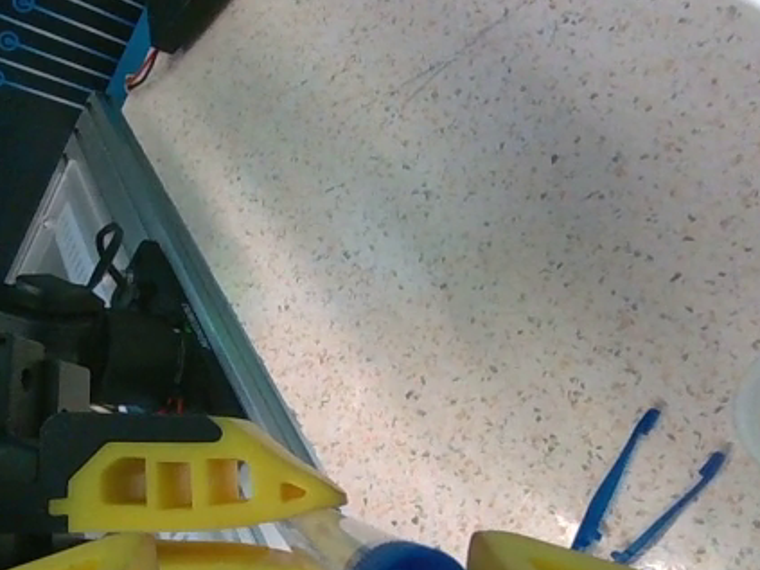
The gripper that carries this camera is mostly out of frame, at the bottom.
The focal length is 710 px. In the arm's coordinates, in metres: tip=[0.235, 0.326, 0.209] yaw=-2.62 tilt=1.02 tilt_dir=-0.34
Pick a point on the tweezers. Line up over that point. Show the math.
Tweezers: at (602, 500)
Going straight down, the gripper lands at: (757, 511)
Offset right in the picture ≈ -0.048 m
Offset up in the picture ≈ 0.003 m
Picture right, in the arm's axes = (cos(yaw), sin(yaw)) = (cos(-2.62), sin(-2.62)) = (-0.867, -0.498)
Picture up, in the arm's axes = (-sin(yaw), cos(yaw)) = (0.498, -0.867)
Move = offset right × picture right + offset up × picture up = -0.048 × (-0.867, -0.498) + 0.003 × (0.498, -0.867) = (0.043, 0.021) m
Goal = tip + move = (0.235, 0.326) + (0.043, 0.021) = (0.278, 0.347) m
Distance to move = √(0.043² + 0.021²) = 0.048 m
Lined up before the move (within 0.02 m)? 0.048 ≥ 0.02, so no
